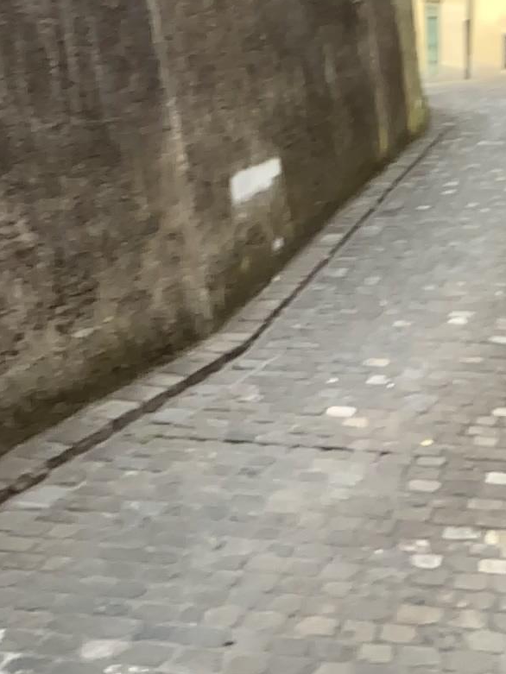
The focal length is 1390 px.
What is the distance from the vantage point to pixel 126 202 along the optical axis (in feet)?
16.1

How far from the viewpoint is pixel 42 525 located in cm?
370

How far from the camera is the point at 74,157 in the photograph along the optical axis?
4.61 meters

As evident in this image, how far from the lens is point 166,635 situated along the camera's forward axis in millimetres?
3055

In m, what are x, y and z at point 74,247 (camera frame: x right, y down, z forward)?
(-0.58, -0.29, 4.60)

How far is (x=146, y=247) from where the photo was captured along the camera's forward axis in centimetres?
504

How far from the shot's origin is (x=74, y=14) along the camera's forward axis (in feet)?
15.2

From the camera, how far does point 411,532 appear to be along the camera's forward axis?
3555 mm

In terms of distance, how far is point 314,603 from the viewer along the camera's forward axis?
10.4 ft

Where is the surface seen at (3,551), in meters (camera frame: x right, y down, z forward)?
(-0.64, 0.55, 3.55)

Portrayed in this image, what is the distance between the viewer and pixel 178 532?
11.9 ft
